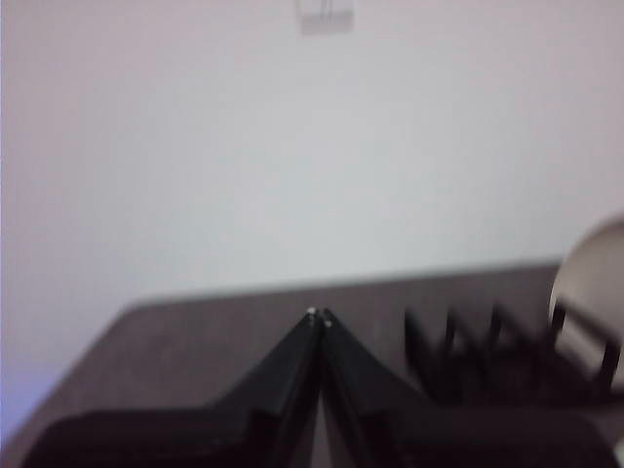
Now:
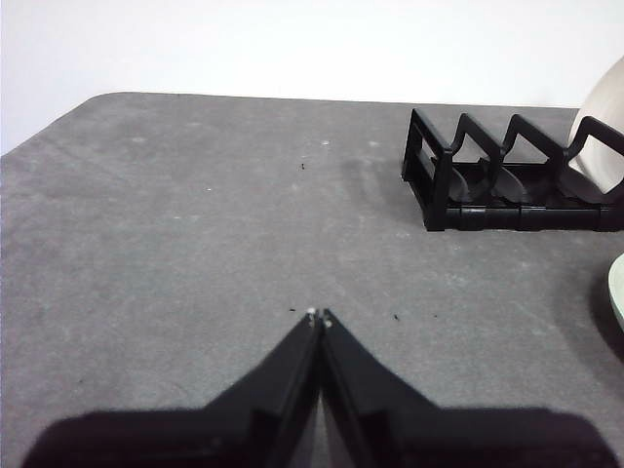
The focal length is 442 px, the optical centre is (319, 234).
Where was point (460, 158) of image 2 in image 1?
[456, 345]
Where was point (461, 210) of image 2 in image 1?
hidden
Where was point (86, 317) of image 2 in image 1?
out of view
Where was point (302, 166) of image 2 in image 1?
hidden
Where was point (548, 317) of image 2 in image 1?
out of view
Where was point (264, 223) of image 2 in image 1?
hidden
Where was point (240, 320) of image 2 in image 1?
out of view
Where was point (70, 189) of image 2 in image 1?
hidden
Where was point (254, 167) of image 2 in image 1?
hidden
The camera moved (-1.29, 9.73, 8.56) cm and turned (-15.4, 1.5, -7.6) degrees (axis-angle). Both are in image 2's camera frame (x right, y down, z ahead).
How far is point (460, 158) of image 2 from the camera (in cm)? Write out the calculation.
In image 1: (456, 345)
Lens distortion: small
With the camera's turn undone = (456, 345) rotated by (15.4, -1.5, 7.6) degrees = (431, 239)
Parallax in y = 239 - 158 = 81 px
Pixels from centre = 239 - 234 = 5 px
Depth = (focal length · move down - pixels from centre · move ahead) / parallax = (442 · 9.73 - 5 · 8.56) / 81 = (4300.66 - 42.8) / 81 = 4257.86 / 81 = 52.6 cm
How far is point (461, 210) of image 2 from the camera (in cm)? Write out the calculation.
In image 1: hidden, so can't triangulate
Estimated depth ≈ 40.7 cm
